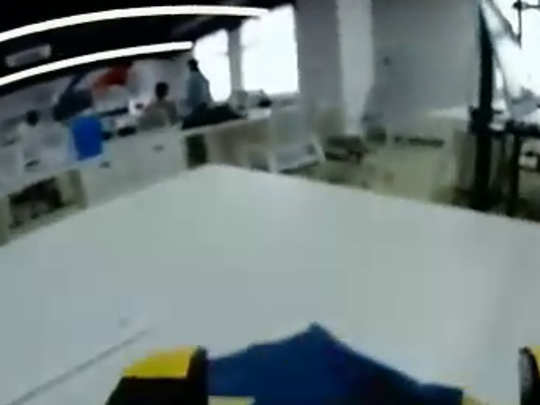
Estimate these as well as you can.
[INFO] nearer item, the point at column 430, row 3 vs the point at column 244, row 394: point at column 244, row 394
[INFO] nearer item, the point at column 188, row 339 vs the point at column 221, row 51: point at column 188, row 339
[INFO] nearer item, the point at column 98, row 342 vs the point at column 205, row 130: point at column 98, row 342
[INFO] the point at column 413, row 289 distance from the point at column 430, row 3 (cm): 453.0
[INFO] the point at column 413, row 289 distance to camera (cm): 31.7
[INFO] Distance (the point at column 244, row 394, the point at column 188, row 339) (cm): 10.1
